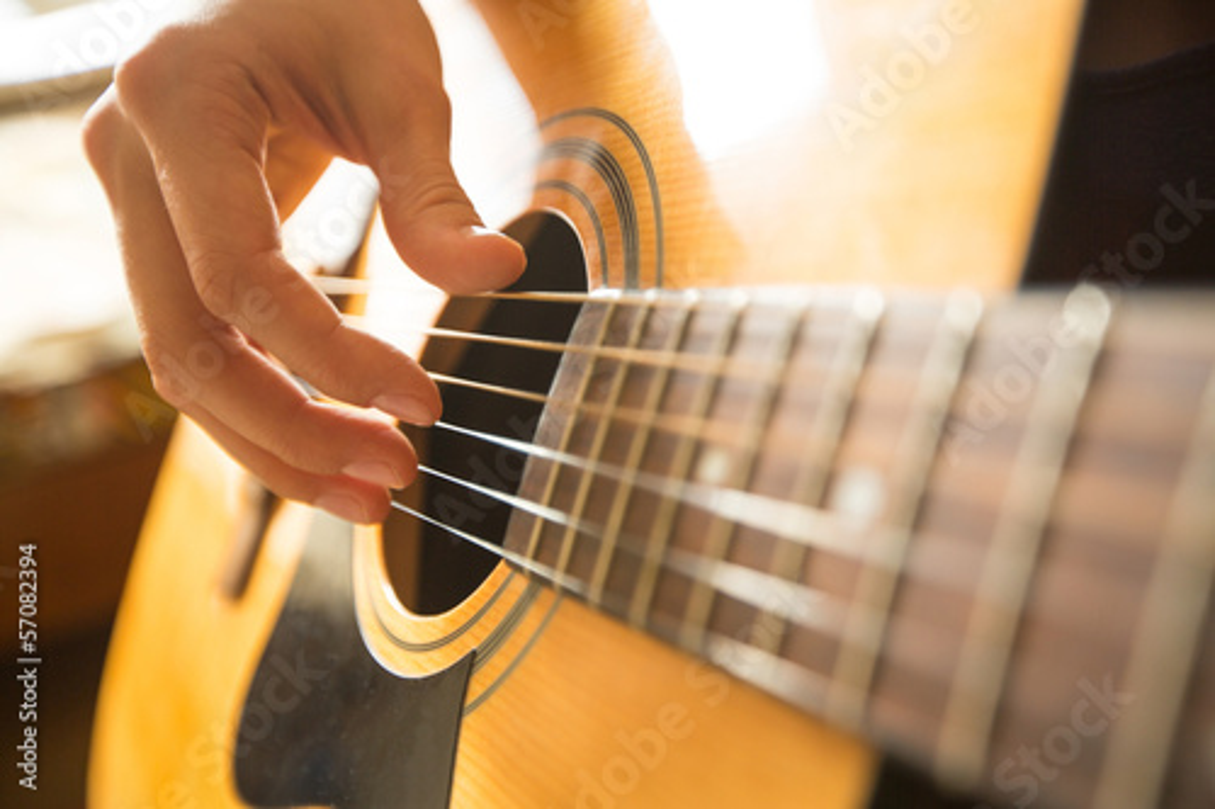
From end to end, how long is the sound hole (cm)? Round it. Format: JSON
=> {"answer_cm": 9}
